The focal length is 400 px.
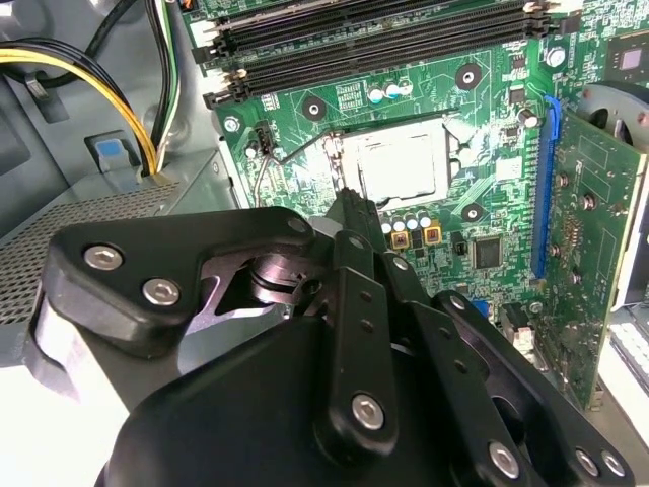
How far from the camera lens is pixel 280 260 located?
4.33 inches

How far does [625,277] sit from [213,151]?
20.4 cm

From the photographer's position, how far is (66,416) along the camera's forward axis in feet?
0.363

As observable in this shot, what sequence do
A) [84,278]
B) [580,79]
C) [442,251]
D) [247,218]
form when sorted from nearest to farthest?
1. [84,278]
2. [247,218]
3. [580,79]
4. [442,251]

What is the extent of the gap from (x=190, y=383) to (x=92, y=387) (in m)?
0.020

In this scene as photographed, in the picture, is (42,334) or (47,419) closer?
(42,334)

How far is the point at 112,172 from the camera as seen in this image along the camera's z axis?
232 millimetres

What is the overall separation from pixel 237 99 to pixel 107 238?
130mm

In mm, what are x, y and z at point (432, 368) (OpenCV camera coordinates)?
(22, 26, 82)

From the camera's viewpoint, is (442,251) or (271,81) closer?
(271,81)

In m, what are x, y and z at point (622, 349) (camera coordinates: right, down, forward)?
(0.177, 0.064, 0.235)

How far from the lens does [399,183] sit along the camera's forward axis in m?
0.215

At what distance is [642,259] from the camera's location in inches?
6.14

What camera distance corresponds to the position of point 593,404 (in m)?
0.209

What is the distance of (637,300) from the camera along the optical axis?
16.8 centimetres

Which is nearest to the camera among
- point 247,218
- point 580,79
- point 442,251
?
point 247,218

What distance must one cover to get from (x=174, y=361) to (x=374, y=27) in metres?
0.168

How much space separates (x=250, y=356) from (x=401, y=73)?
6.44 inches

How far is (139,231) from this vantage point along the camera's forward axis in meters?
0.083

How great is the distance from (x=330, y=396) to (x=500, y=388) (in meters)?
0.059

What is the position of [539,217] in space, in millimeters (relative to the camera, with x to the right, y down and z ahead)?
(119, -13, 220)

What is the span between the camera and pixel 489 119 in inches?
7.87

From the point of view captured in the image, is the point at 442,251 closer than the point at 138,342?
No
